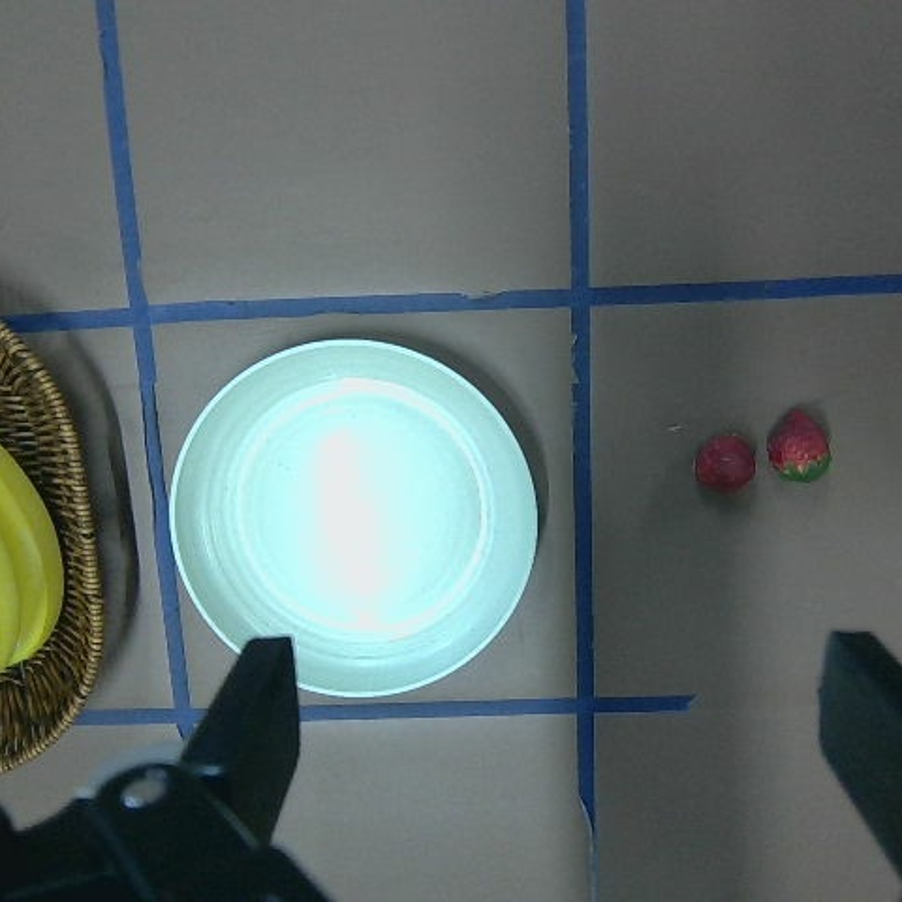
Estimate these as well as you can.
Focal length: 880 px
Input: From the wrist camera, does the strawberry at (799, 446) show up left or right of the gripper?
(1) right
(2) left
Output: (1) right
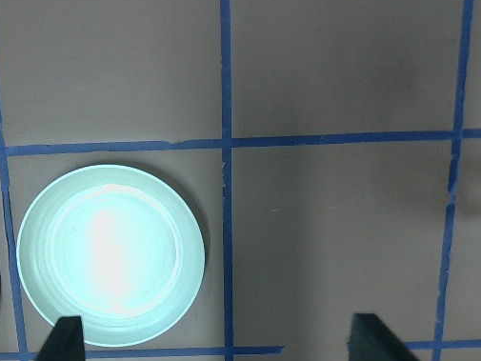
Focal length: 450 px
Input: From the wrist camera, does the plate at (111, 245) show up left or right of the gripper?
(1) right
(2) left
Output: (2) left
